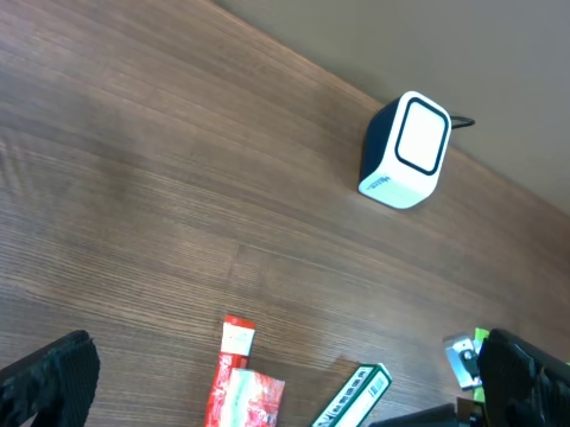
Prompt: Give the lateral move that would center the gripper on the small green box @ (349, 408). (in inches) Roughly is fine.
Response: right: 2 in

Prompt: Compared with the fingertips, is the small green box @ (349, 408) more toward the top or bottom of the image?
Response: bottom

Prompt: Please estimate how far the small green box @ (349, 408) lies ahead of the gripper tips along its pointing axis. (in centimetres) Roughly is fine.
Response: about 18 cm

